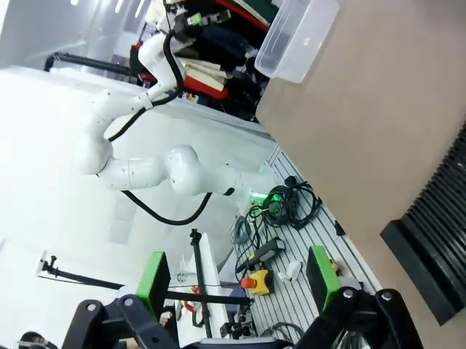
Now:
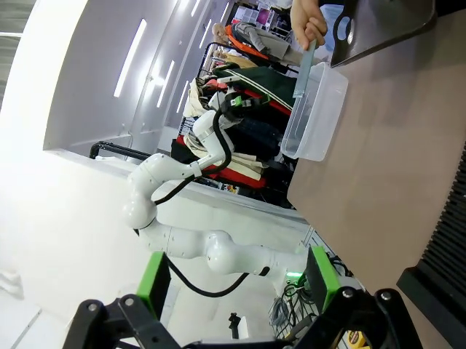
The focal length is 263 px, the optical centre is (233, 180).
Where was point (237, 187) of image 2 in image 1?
[196, 96]
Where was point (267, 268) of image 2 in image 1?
[232, 189]
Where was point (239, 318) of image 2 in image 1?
[200, 234]
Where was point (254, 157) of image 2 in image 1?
[218, 66]
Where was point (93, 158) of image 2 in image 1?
[47, 70]
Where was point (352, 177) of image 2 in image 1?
[333, 107]
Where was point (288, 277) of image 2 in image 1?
[253, 197]
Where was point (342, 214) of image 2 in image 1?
[319, 143]
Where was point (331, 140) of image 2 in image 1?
[312, 63]
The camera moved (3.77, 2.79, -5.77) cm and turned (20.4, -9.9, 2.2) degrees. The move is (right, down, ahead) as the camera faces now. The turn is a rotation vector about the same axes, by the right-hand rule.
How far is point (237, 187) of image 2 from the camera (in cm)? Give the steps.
In image 1: (196, 96)
Lens distortion: small
Corrected for the turn = (196, 96) rotated by (-20.4, 9.9, -2.2) degrees = (242, 193)
Disparity in y = 193 - 187 = 6 px, too small to triangulate
Depth ≈ 265.1 cm
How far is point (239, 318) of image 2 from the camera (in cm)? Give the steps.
In image 1: (200, 234)
Lens distortion: too large to triangulate
Depth ≈ 123.3 cm
